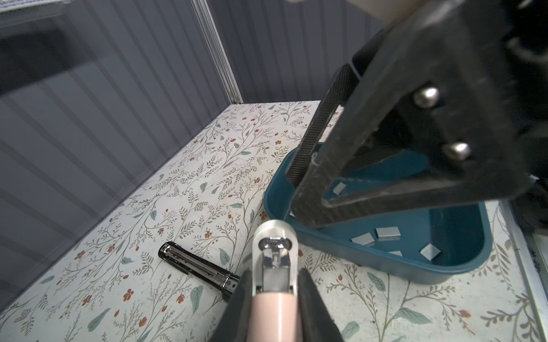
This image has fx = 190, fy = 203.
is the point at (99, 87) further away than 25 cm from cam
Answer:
yes
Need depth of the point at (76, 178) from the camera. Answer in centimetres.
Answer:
approx. 44.6 cm
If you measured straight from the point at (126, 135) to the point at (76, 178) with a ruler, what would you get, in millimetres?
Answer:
approx. 144 mm
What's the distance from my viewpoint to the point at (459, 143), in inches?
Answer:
approx. 2.5 in
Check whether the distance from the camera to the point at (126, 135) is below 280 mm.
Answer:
no
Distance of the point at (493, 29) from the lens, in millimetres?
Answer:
approx. 54 mm
